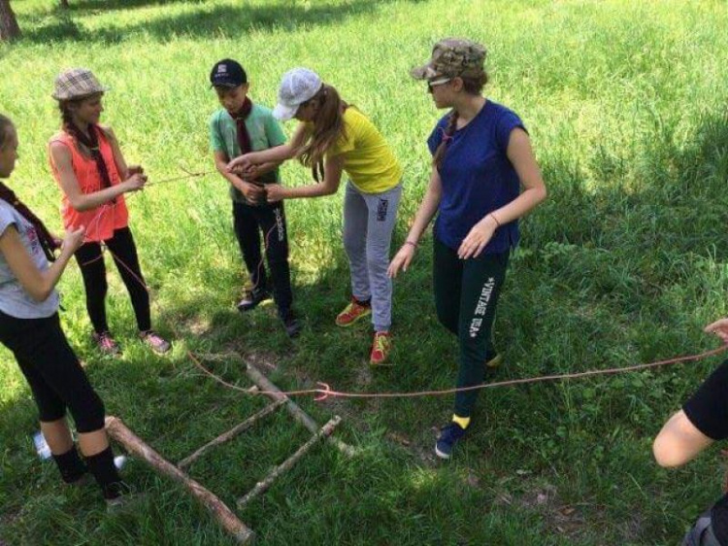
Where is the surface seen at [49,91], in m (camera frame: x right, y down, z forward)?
(-5.03, -2.90, 9.15)

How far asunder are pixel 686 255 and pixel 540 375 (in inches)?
60.2

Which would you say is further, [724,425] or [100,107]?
[100,107]

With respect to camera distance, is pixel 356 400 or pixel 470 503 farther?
pixel 356 400

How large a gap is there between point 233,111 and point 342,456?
2.17m

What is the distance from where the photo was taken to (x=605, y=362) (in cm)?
337

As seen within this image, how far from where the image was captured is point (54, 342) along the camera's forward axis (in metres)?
2.48

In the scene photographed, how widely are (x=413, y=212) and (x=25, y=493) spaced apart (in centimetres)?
344

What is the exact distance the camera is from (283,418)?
3377 mm

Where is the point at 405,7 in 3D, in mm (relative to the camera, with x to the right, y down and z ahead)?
(916, -5896, 12695)

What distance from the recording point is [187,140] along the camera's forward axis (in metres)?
6.95

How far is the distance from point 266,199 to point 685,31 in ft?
21.4

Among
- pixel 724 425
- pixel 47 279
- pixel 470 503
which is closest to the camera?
pixel 724 425

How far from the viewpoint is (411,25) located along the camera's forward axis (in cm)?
1066

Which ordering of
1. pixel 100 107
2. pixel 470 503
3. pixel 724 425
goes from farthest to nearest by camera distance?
pixel 100 107 > pixel 470 503 > pixel 724 425

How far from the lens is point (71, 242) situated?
8.23ft

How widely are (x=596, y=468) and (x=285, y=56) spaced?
27.5 ft

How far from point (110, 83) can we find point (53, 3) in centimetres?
2087

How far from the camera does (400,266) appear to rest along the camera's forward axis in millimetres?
2990

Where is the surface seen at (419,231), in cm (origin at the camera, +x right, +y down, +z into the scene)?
(30, -22, 307)

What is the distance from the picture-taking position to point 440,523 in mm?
2678

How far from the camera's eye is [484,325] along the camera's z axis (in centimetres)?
286

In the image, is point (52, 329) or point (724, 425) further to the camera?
point (52, 329)
